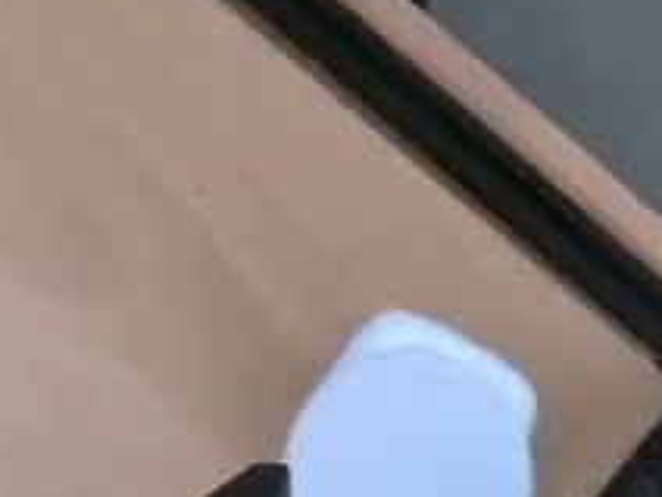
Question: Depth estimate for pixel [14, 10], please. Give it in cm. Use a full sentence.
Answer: From where the picture was taken, pixel [14, 10] is about 25.1 cm away.

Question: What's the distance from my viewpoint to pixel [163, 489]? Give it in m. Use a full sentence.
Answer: In this image, the depth of pixel [163, 489] is roughly 0.239 m.

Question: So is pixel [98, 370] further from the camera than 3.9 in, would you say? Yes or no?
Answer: yes

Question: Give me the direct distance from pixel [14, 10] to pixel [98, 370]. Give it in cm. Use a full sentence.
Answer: The distance of pixel [14, 10] from pixel [98, 370] is about 8.8 cm.

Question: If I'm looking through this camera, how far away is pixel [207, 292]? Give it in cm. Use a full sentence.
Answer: Looking through the camera, pixel [207, 292] is about 24.3 cm away.

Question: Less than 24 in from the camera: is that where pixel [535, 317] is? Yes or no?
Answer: yes

